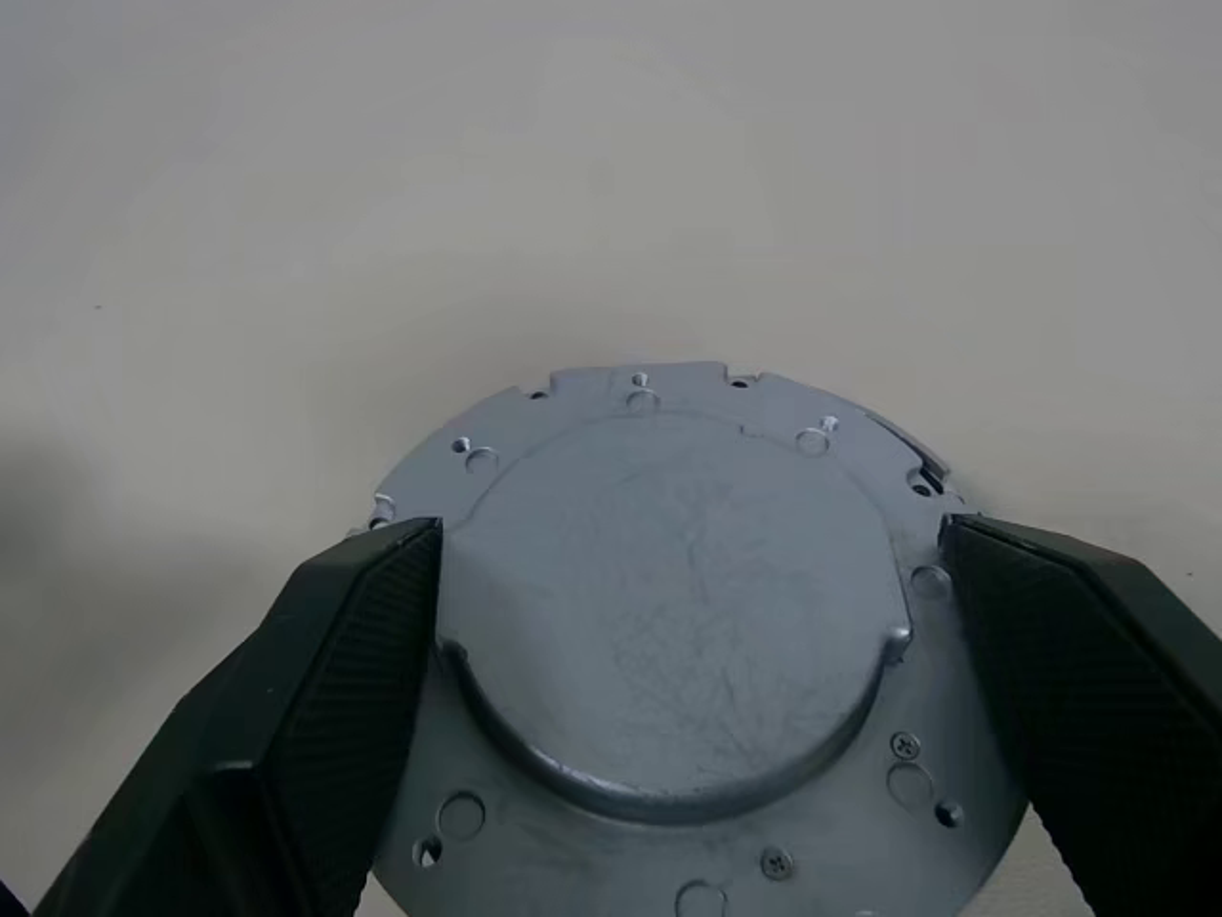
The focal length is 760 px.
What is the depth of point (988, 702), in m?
0.08
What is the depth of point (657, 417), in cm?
10.8
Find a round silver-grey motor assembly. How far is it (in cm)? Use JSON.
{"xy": [701, 705], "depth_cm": 8.0}
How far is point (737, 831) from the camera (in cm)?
7.5
